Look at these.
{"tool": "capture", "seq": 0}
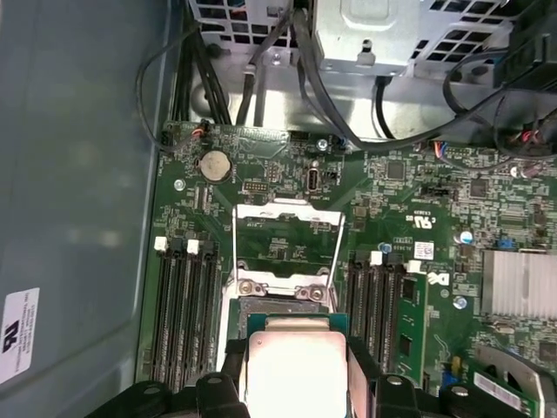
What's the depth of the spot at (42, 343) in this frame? about 0.132 metres
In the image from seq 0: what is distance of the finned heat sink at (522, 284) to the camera about 0.221 metres
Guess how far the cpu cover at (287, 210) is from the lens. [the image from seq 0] about 0.232 metres
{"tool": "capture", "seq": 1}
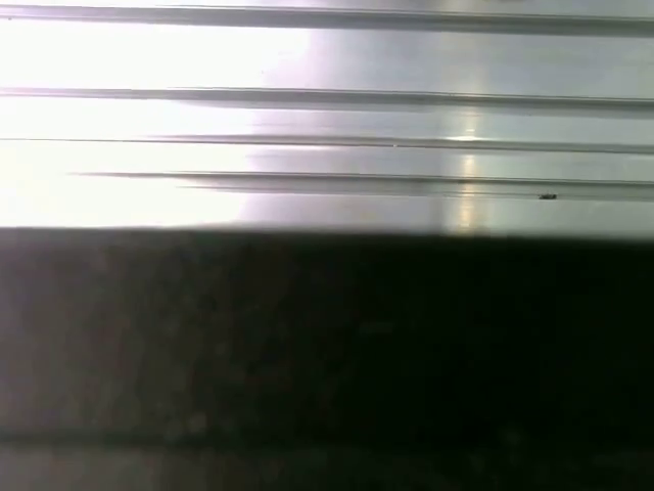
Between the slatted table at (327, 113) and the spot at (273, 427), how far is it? about 0.140 metres
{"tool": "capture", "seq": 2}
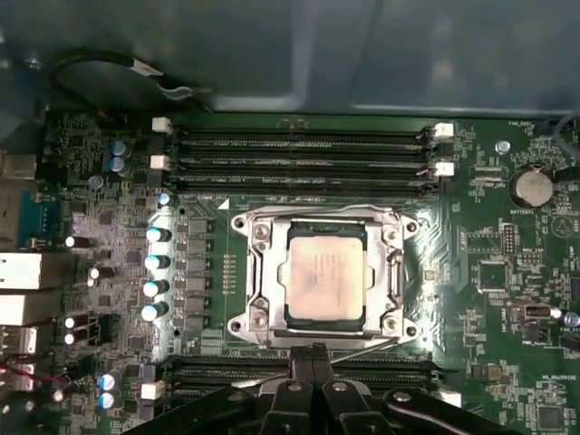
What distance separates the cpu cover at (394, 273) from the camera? about 0.190 metres
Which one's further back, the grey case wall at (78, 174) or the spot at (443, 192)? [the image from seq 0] the spot at (443, 192)
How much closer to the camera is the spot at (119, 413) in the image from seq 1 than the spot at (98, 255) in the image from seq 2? 0.036 metres
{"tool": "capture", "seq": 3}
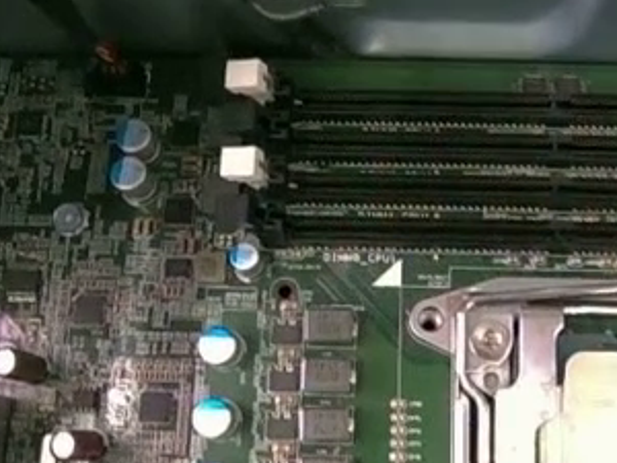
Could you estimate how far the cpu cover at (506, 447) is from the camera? about 0.161 metres
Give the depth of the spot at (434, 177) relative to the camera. about 0.182 metres
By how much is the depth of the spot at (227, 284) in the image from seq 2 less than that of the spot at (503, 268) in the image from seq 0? 0.030 metres
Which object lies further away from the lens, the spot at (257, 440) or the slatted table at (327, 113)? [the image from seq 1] the slatted table at (327, 113)
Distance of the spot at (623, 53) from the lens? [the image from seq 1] about 0.194 metres
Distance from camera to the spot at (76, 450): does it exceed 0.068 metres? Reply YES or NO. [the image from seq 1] YES
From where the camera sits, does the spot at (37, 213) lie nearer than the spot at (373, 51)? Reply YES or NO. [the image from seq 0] YES
